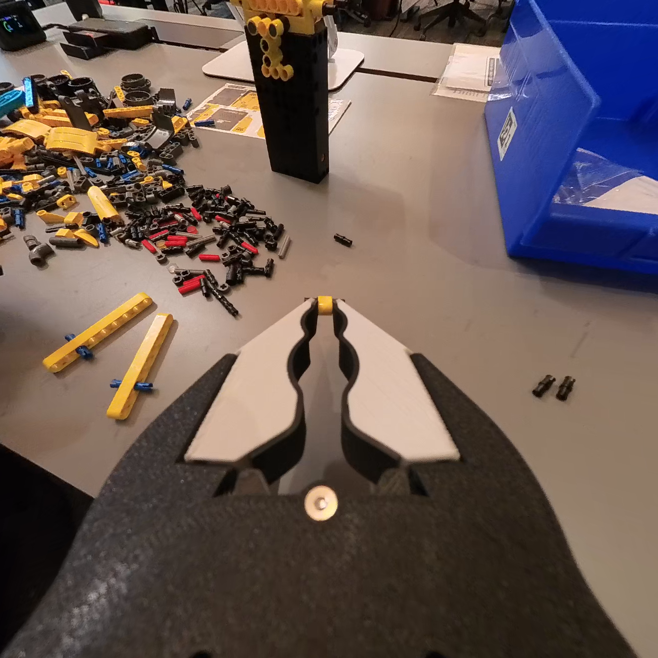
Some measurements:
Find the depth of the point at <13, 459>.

Estimated at 20.0 cm.

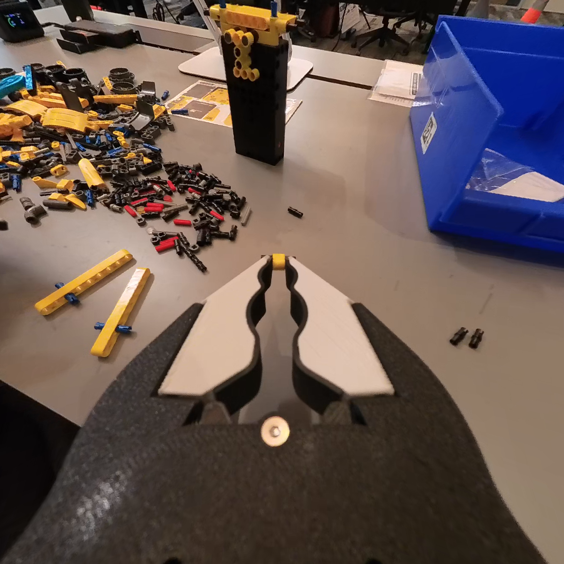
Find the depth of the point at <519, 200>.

Estimated at 18.1 cm.

